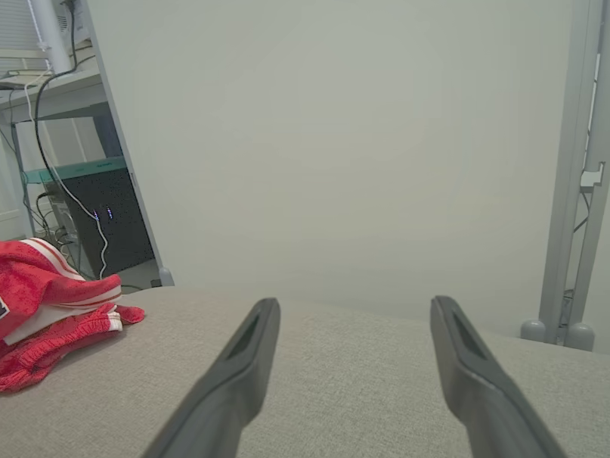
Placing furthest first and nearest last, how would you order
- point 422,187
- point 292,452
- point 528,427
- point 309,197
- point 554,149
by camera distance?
point 309,197, point 422,187, point 554,149, point 292,452, point 528,427

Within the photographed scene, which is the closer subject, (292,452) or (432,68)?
(292,452)

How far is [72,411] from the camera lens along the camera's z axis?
1.069 ft

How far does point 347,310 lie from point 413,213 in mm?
265

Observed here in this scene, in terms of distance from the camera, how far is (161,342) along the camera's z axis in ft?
1.394

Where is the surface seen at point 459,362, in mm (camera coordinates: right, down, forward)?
(34, 30, 79)

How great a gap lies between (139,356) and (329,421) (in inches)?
9.06

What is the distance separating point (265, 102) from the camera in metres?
0.743

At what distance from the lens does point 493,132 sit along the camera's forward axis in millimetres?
535

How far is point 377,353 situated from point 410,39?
18.37 inches

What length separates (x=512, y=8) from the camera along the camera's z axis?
476 mm

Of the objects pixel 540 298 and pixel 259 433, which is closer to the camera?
pixel 259 433

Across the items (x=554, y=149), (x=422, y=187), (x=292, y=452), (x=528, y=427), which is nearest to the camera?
(x=528, y=427)

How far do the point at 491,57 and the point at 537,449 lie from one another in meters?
0.576

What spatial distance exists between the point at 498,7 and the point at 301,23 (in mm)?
316

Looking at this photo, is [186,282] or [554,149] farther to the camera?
[186,282]

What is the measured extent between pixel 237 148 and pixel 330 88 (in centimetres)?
25.8

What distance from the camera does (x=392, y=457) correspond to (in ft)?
0.747

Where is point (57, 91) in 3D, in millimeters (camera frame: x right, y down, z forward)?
(-740, -410, 1211)

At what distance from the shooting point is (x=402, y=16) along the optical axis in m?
0.557

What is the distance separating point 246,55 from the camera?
2.408ft

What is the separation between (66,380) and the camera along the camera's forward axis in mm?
376

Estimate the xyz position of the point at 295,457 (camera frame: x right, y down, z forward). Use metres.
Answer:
(-0.006, 0.150, 0.240)
